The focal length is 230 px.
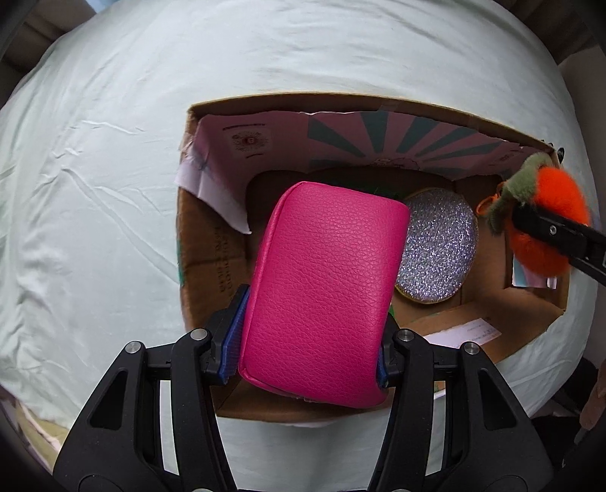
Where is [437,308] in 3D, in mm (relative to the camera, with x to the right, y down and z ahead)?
(126, 69, 186)

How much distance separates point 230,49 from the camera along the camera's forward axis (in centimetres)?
19.5

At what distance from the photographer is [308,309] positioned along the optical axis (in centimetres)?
8.3

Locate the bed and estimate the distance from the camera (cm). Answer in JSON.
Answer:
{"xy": [114, 170], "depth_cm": 18.5}

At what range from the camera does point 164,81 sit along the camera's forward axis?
0.19m

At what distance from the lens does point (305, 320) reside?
81mm

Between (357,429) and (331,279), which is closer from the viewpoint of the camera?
(331,279)

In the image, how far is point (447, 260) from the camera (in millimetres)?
178

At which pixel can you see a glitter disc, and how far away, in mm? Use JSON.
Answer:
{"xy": [436, 250], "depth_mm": 178}

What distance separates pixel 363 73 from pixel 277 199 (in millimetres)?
164

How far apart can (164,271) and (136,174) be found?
0.10 metres

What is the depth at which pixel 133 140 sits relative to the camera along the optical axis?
0.613ft

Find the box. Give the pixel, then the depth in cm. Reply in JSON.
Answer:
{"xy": [212, 284], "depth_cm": 11.8}

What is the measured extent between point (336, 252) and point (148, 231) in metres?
0.18

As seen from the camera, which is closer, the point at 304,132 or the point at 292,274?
the point at 292,274

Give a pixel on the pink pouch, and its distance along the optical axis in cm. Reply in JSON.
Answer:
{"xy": [322, 288], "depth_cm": 8.5}

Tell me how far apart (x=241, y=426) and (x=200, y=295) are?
0.19 metres

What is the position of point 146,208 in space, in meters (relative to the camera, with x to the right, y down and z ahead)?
(-0.149, -0.026, 0.185)

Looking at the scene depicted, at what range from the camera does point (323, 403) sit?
0.328 ft

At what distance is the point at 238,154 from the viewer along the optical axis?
141mm

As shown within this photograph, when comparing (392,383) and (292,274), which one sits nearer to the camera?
(392,383)
